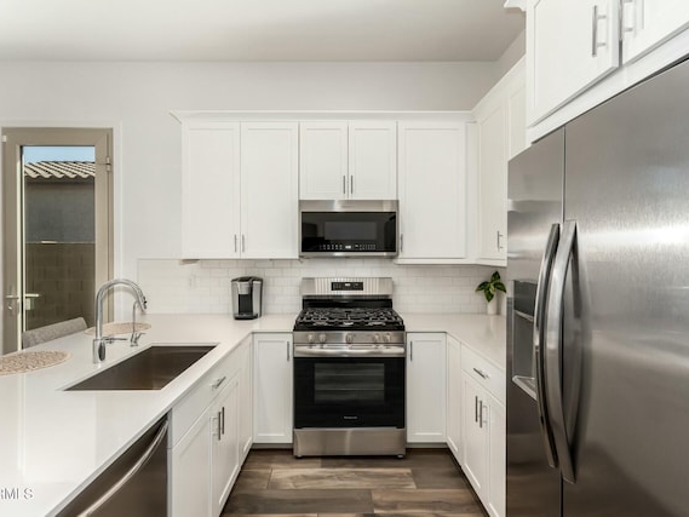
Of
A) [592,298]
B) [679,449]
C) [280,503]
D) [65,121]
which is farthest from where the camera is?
[65,121]

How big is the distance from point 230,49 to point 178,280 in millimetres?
1835

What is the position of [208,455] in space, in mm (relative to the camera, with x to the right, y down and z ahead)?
(-610, 887, 1939)

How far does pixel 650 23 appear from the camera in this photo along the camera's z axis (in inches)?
37.8

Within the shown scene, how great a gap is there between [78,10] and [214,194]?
4.60 feet

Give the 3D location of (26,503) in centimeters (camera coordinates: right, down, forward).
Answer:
(-63, 48, 84)

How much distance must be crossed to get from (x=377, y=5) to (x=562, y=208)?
2.08 m

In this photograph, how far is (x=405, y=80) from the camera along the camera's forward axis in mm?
3511

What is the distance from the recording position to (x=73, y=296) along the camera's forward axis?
11.5ft

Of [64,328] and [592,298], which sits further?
[64,328]

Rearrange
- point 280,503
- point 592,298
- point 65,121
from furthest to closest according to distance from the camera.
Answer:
1. point 65,121
2. point 280,503
3. point 592,298

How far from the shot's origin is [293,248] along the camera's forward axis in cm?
319

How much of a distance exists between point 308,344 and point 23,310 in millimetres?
2432

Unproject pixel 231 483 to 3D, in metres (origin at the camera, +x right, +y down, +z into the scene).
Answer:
(-0.61, 1.23, 2.35)

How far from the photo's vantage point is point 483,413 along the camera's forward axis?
2.22 meters

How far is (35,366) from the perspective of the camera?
184 cm

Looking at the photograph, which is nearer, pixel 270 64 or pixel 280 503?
pixel 280 503

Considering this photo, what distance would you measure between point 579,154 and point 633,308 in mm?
430

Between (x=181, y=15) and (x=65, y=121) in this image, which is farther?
(x=65, y=121)

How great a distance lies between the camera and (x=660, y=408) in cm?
84

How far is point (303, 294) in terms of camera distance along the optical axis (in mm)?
3453

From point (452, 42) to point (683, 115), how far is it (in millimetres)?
2723

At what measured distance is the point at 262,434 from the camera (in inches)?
115
